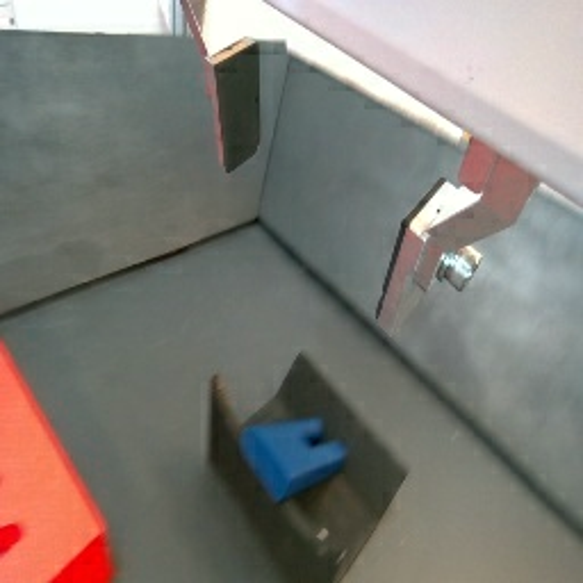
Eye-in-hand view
Input: I'm trying to figure out if the spot at (181, 358) or the spot at (185, 133) is closer to the camera. Which?
(A) the spot at (181, 358) (B) the spot at (185, 133)
Output: A
Input: What is the distance between the camera and the spot at (222, 101)?
(A) 21.7 cm (B) 12.6 cm (C) 37.5 cm
Output: B
Input: Between the spot at (288, 294) and the spot at (415, 244), which is at greater depth?
(A) the spot at (415, 244) (B) the spot at (288, 294)
Output: B
Input: How far into the scene is the spot at (203, 96), counting from the camera?
(A) 48.8 cm (B) 78.5 cm
Output: A
